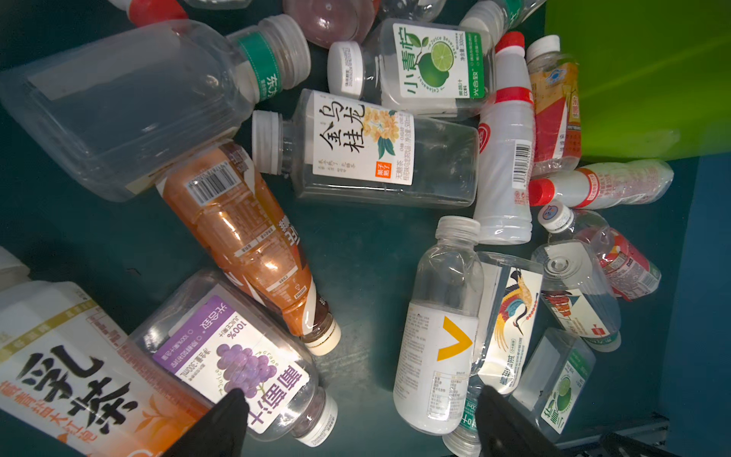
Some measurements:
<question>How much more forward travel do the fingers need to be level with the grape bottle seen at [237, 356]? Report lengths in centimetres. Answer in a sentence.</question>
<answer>Along the tool axis, the grape bottle seen at [237, 356] sits beyond the tool tip by 7 centimetres.</answer>
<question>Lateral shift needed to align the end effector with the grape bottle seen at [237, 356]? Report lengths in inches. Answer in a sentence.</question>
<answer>Seen from the wrist camera, the grape bottle seen at [237, 356] is offset from the fingertips by 3 inches to the left.</answer>
